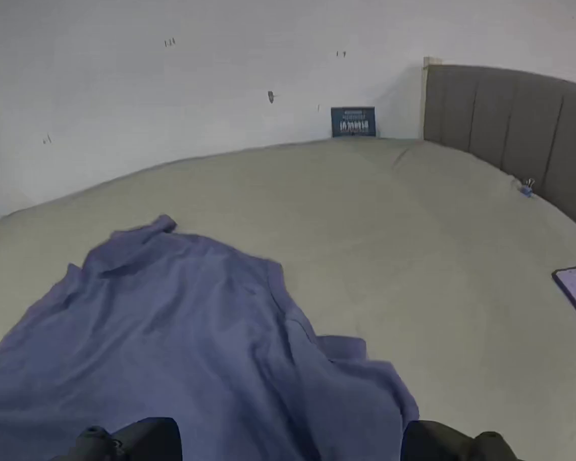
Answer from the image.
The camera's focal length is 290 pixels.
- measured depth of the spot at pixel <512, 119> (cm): 54.2
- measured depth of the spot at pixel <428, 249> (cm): 37.0
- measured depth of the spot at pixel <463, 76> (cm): 72.0
